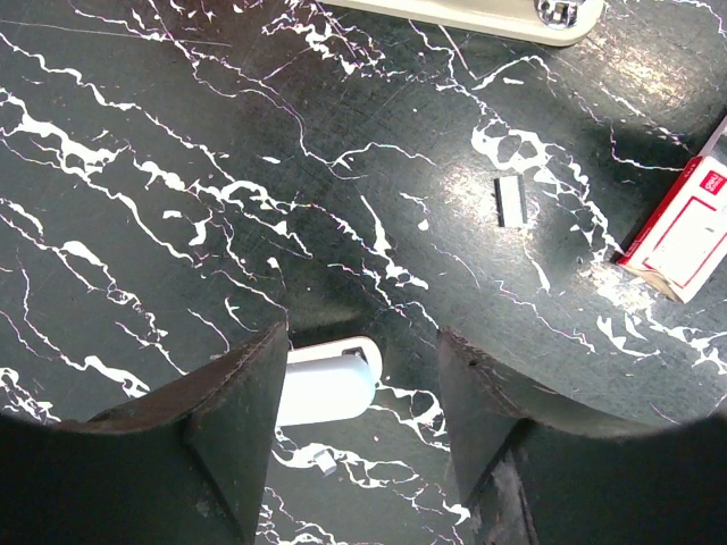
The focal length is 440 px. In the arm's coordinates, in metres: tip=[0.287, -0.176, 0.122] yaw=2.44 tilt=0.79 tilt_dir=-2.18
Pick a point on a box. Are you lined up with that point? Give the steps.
Box: pixel (679, 246)
Spot straight below the gripper: (378, 295)
Gap right in the image ~ 0.159 m
Gap up in the image ~ 0.031 m
Image right, in the arm's axes = (cos(yaw), sin(yaw)) = (cos(2.44), sin(2.44)) = (-0.764, 0.645)
Image up, in the arm's axes = (-sin(yaw), cos(yaw)) = (-0.645, -0.764)
Move = gap right * image right + gap up * image up = 0.159 * (-0.764, 0.645) + 0.031 * (-0.645, -0.764) = (-0.141, 0.079) m
Target = tip + move = (0.287, -0.176) + (-0.141, 0.079) = (0.146, -0.097) m
Distance to move = sqrt((-0.141)**2 + 0.079**2) = 0.162 m
Lined up (within 0.02 m)? 0.162 >= 0.02, so no
